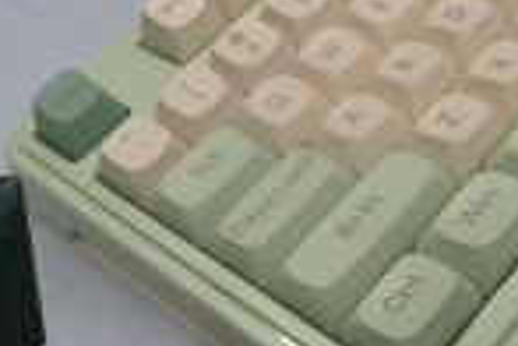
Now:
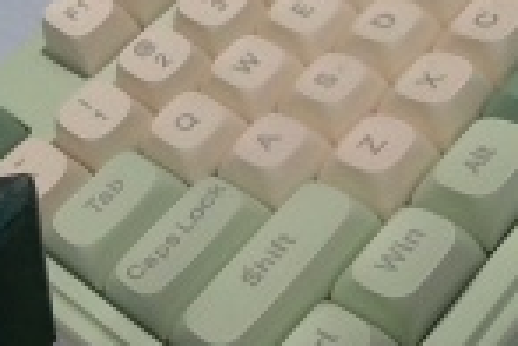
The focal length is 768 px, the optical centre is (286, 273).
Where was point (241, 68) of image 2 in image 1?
[325, 55]
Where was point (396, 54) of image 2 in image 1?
[468, 42]
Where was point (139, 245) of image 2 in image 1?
[239, 206]
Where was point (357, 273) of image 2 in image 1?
[440, 227]
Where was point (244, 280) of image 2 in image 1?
[338, 234]
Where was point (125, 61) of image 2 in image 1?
[219, 49]
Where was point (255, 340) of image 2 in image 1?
[351, 283]
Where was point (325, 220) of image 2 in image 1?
[410, 183]
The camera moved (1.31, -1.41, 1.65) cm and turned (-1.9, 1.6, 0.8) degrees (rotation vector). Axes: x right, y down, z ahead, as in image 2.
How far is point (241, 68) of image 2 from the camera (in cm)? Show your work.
Match in image 1: (325, 55)
Lens distortion: small
Corrected for the turn = (325, 55) rotated by (1.9, -1.6, -0.8) degrees = (301, 27)
Disparity in x = 301 - 241 = 60 px
Pixels from centre = 301 - 286 = 15 px
Depth = (focal length * move right - pixels from centre * move ahead) / disparity = (768 * 1.31 - 15 * 1.65) / 60 = (1006.08 - 24.75) / 60 = 981.33 / 60 = 16.4 cm
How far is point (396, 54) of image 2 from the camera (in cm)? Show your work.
Match in image 1: (468, 42)
Lens distortion: small
Corrected for the turn = (468, 42) rotated by (1.9, -1.6, -0.8) degrees = (444, 13)
Disparity in x = 444 - 396 = 48 px
Pixels from centre = 444 - 286 = 158 px
Depth = (focal length * move right - pixels from centre * move ahead) / disparity = (768 * 1.31 - 158 * 1.65) / 48 = (1006.08 - 260.7) / 48 = 745.38 / 48 = 15.5 cm
